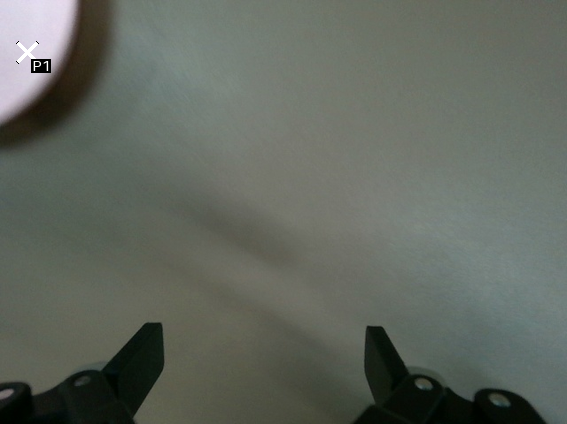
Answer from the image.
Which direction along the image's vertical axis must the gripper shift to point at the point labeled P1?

Up

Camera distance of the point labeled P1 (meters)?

0.234 metres

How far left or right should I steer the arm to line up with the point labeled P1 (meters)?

0.167 metres left

